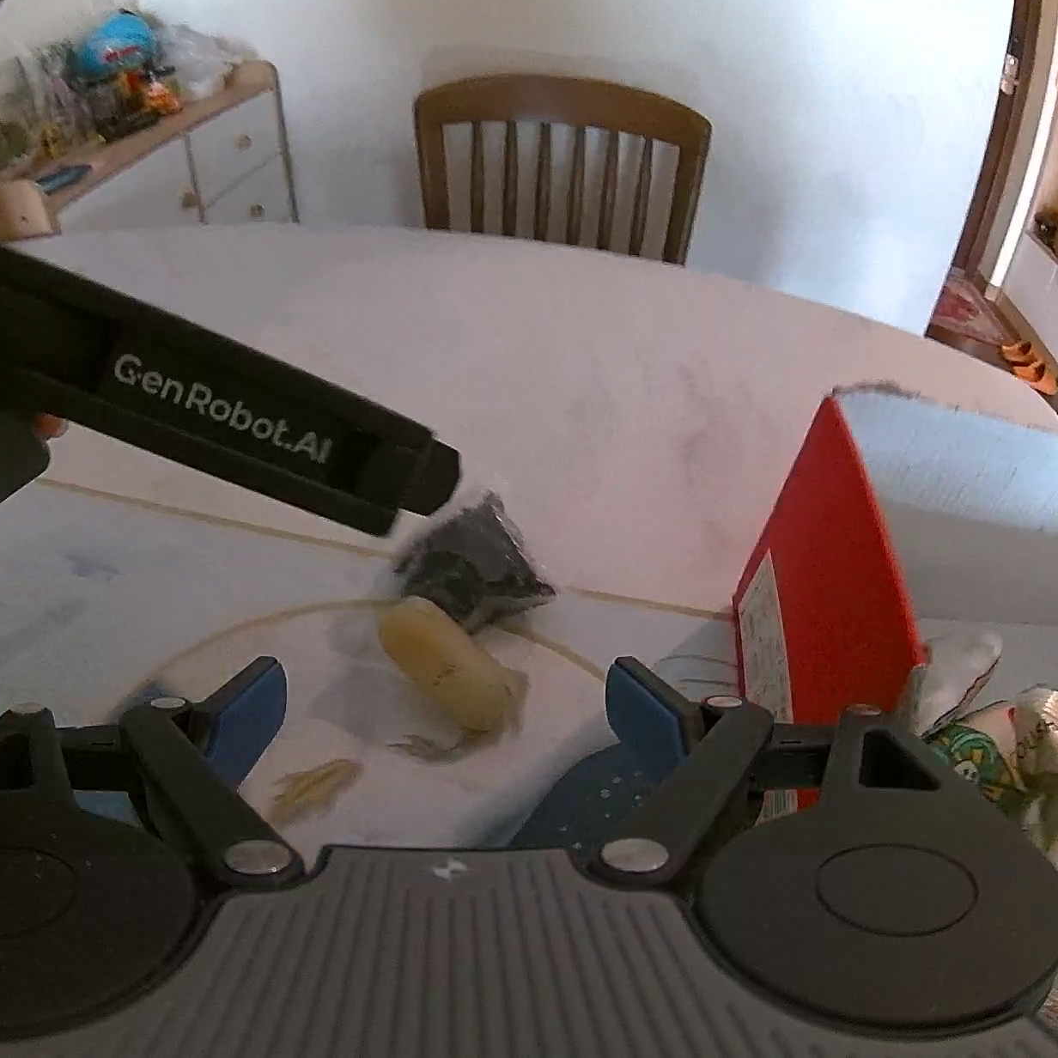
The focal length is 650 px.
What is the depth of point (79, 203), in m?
0.607
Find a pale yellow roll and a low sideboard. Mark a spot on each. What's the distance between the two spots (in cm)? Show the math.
Pale yellow roll: pixel (443, 671), depth ~ 20.7 cm
Low sideboard: pixel (168, 156), depth ~ 74.6 cm
Gap in the image plane ~ 68.1 cm
Depth gap = 74.6 - 20.7 = 53.9 cm
Straight-line distance = sqrt(gap in the image plane**2 + depth gap**2) = sqrt(68.1**2 + 53.9**2) = 86.8 cm
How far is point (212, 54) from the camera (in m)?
0.856
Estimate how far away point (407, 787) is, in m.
0.204
